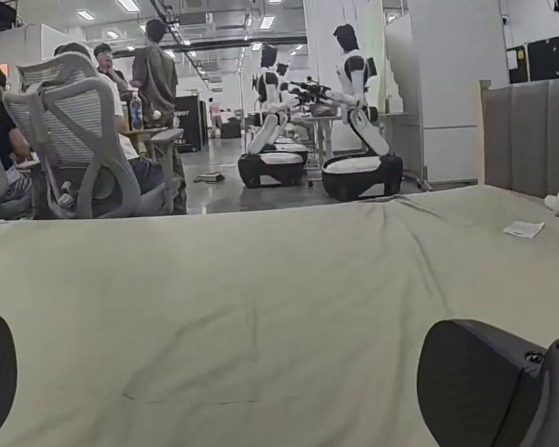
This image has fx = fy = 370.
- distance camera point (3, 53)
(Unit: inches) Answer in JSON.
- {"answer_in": 195.4}
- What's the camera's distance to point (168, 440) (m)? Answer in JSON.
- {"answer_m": 0.307}
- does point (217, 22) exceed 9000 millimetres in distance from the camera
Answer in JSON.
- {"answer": false}
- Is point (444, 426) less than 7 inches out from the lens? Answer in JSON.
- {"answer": true}
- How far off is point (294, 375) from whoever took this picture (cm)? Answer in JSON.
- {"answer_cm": 41.2}
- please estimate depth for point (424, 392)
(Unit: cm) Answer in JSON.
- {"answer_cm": 10.2}
